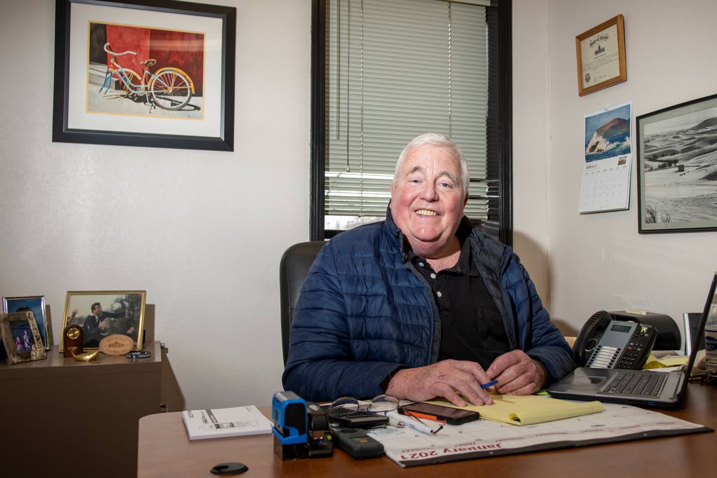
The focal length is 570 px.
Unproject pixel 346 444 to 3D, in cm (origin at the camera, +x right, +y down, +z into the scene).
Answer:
(-2, 30, 84)

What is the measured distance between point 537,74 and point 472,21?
42 cm

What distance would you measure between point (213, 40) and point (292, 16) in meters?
0.36

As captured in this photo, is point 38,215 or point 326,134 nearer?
point 38,215

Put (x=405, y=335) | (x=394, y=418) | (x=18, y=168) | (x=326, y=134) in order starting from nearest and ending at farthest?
(x=394, y=418), (x=405, y=335), (x=18, y=168), (x=326, y=134)

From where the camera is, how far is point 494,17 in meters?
2.80

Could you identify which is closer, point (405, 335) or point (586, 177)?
point (405, 335)

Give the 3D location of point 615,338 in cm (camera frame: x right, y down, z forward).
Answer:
(70, 27, 154)

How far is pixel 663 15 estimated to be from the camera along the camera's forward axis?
2.16 m

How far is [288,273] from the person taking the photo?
180 cm

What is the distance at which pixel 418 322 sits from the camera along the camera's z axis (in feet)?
4.88

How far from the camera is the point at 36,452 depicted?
1.75m

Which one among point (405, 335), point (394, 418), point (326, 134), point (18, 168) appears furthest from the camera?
point (326, 134)

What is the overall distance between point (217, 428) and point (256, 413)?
117 mm

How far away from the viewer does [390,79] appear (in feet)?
8.75

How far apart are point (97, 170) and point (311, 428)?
1761mm

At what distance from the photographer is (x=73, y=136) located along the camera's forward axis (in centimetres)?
219

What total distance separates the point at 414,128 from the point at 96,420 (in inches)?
70.6

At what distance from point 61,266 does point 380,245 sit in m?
1.33

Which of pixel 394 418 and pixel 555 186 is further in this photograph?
pixel 555 186

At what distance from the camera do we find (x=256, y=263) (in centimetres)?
241

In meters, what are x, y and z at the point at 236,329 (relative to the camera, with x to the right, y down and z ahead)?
(-0.51, 0.38, 2.38)

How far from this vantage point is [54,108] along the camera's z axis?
217 centimetres
